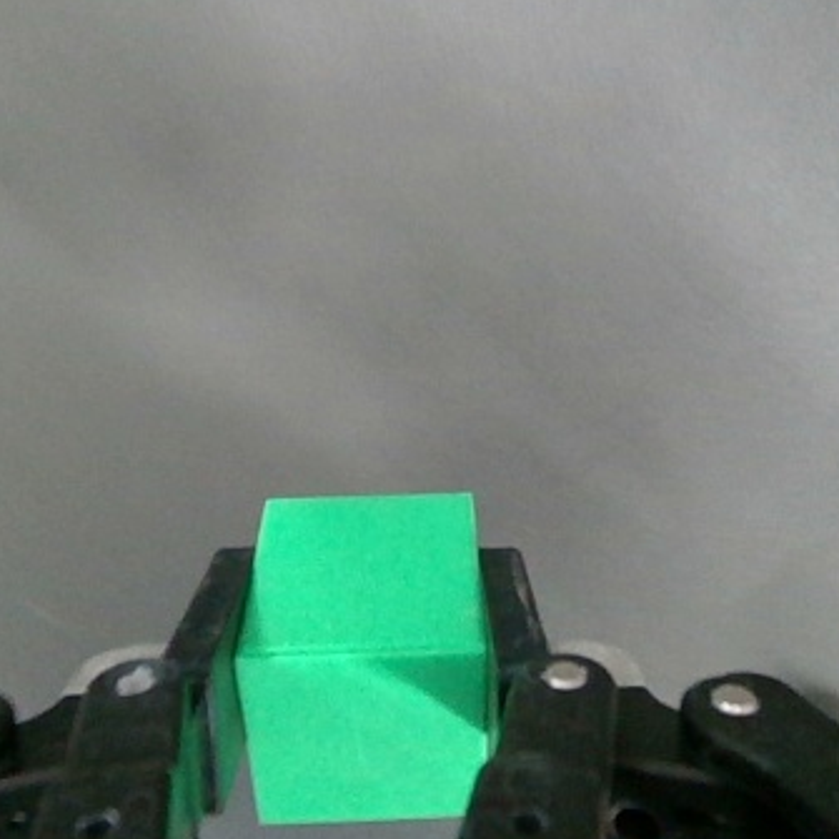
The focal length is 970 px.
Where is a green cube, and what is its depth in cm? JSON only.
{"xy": [361, 649], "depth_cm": 13.2}
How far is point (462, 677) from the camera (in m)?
0.133
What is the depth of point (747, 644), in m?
0.298
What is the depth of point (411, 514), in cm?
15.7
